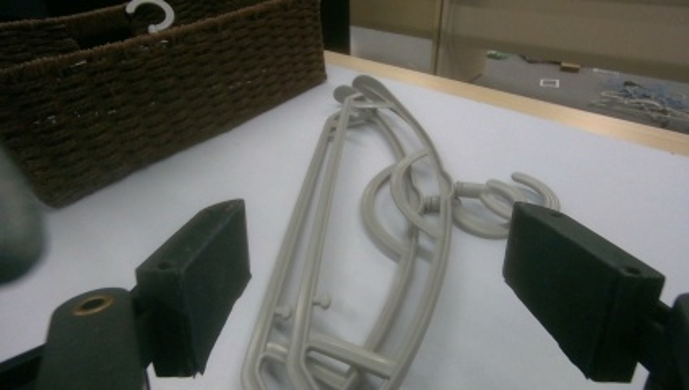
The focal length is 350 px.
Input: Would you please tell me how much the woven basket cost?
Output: I can't tell from the photo.
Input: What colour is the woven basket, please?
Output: Dark brown.
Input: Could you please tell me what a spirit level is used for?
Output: Checking whether a surface is level or plumb.
Input: How far does the spot at pixel 39,296 sit from the basket near 163,80? In inches, please.
Output: 8.5 inches
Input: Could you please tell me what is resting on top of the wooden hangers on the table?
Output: The hangers on the table look like plastic rather than wood, and nothing else is resting on top of them.
Input: In three-dimensional space, how far apart are the spot at pixel 381,85 and the spot at pixel 57,187? In inches, please.
Output: 13.7 inches
